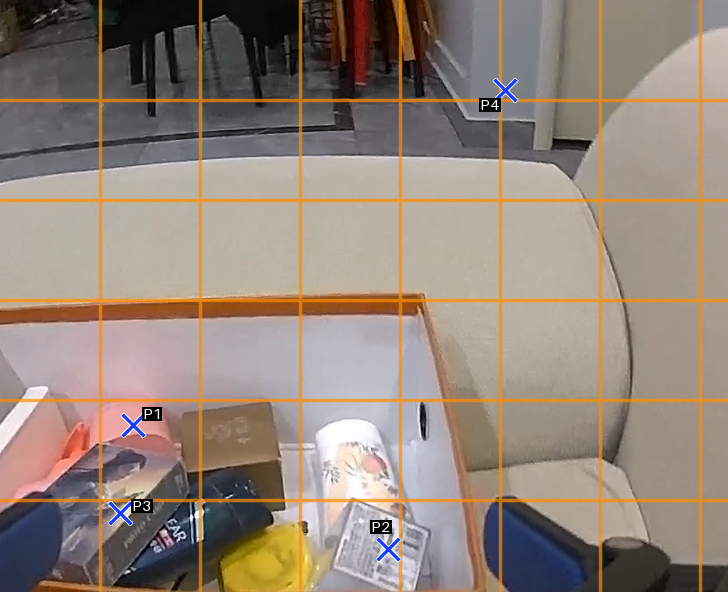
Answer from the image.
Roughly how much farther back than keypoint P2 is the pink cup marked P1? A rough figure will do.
6 cm
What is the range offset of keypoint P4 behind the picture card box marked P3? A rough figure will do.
155 cm
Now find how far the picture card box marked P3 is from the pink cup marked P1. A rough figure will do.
7 cm
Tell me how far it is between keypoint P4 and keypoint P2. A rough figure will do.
174 cm
